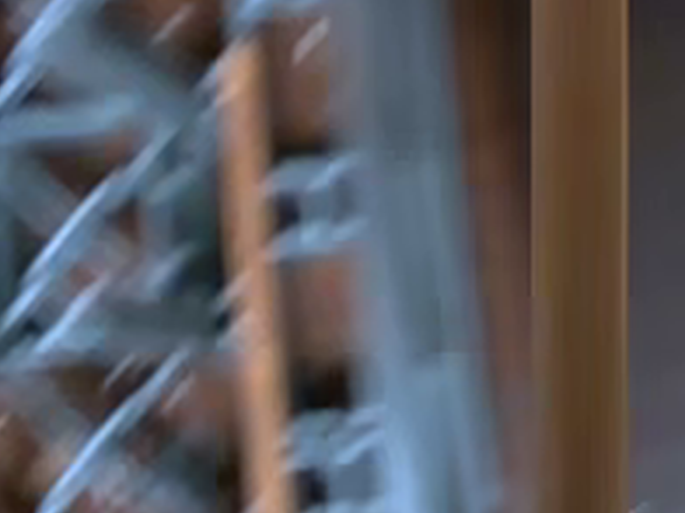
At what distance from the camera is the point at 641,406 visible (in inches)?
10.79

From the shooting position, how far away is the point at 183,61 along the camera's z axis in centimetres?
29.3

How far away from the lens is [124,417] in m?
0.279

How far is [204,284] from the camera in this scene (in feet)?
0.926

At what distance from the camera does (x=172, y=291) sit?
11.18 inches

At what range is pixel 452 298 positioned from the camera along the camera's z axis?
0.236m

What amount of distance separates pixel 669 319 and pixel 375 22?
0.110 metres

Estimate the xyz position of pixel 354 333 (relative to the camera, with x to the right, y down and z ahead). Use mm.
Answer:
(4, 19, 278)

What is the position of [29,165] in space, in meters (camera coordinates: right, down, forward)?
(-0.073, -0.022, 0.293)

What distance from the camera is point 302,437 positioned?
10.82 inches

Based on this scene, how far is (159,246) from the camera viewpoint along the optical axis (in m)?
0.286

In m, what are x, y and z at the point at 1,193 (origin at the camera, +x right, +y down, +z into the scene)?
(-0.079, -0.015, 0.292)

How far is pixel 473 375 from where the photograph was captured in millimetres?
259
